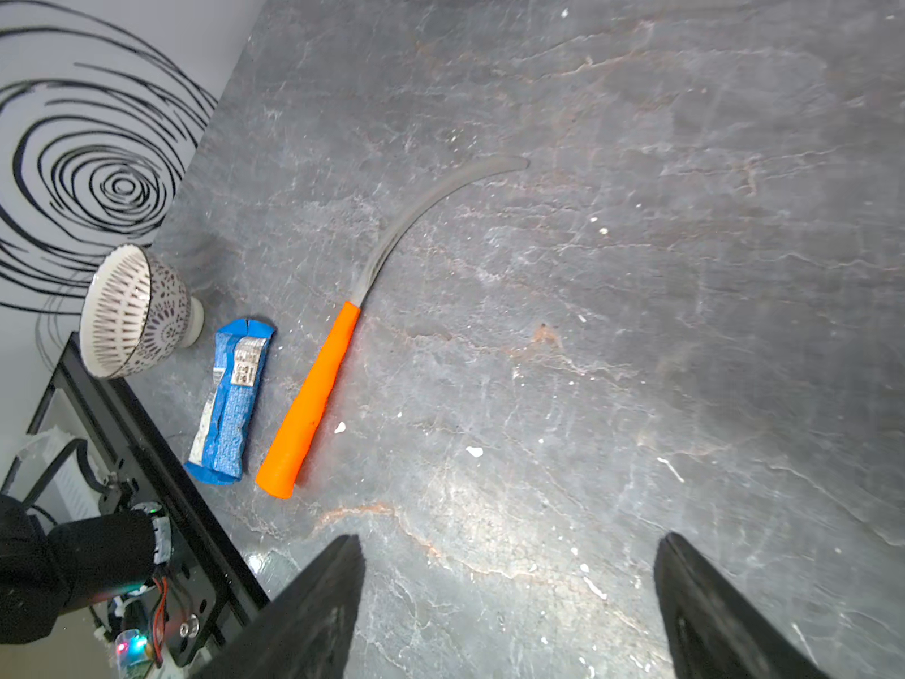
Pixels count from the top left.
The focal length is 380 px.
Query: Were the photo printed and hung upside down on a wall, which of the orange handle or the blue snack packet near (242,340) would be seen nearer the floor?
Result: The blue snack packet
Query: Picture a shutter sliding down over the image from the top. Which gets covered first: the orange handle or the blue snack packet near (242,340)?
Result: The blue snack packet
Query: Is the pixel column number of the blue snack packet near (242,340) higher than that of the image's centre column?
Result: No
